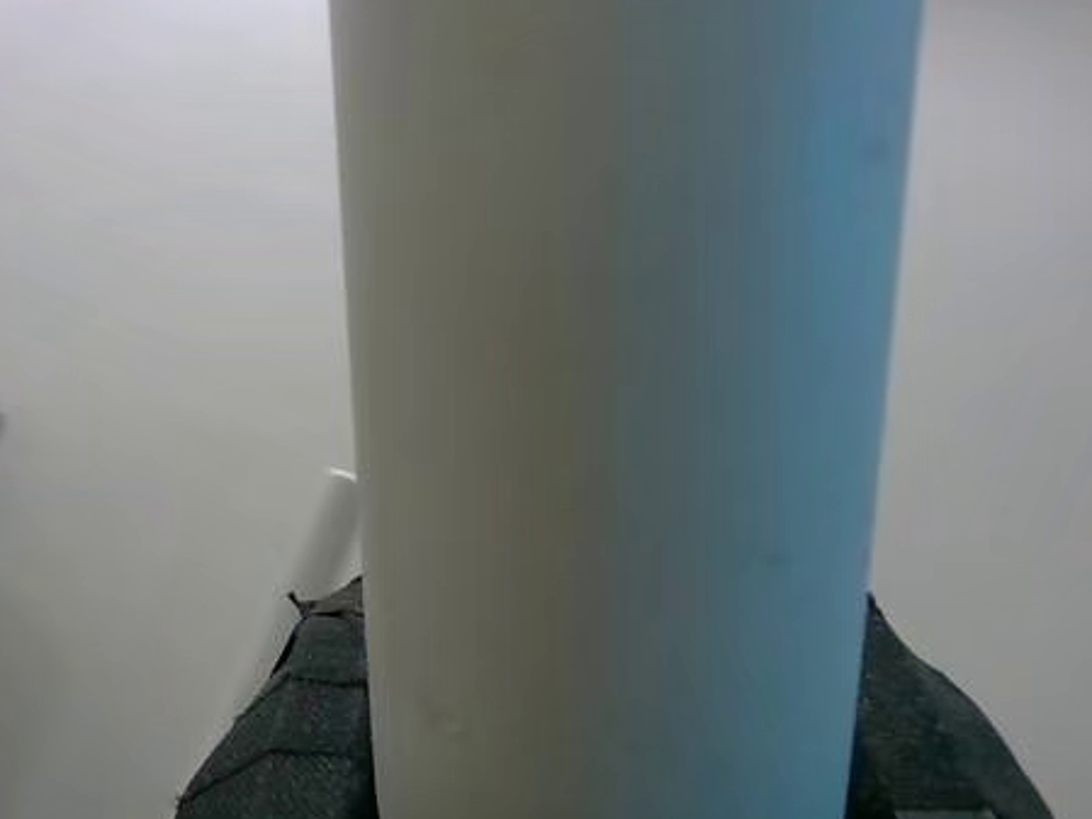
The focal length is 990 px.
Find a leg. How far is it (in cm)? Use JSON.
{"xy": [618, 455], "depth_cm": 5.4}
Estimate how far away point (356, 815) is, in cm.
6.4
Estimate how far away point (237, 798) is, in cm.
6.5
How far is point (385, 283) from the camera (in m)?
0.060
